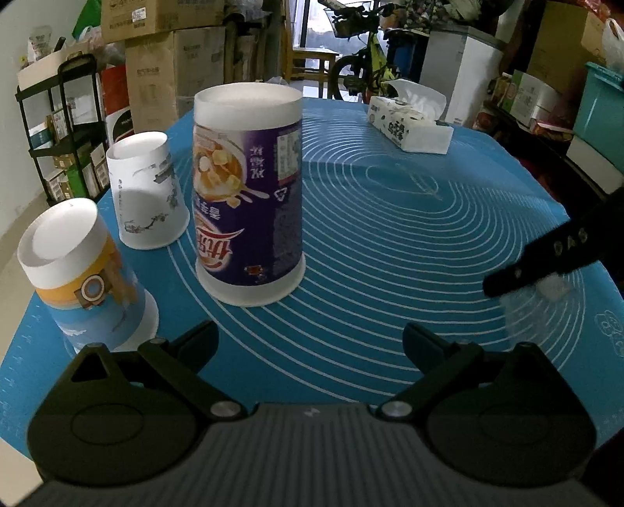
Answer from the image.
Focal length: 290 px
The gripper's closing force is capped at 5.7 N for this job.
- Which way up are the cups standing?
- They are standing upside down, with their rims on the table.
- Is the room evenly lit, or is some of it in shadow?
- The lighting is uneven, with the right side of the room noticeably darker and in shadow.
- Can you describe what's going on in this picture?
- A gripper faces a table covered with a blue mat, on which stand three paper cups turned upside down and a box of tissues, with a cluttered room behind.
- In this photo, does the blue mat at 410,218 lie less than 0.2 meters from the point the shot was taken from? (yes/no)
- No.
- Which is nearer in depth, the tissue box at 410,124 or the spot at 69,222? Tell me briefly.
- That's the spot at 69,222.
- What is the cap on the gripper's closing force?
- The closing force is capped at 5.7 N.
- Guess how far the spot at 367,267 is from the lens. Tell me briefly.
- It's roughly 0.219 meters from the lens.
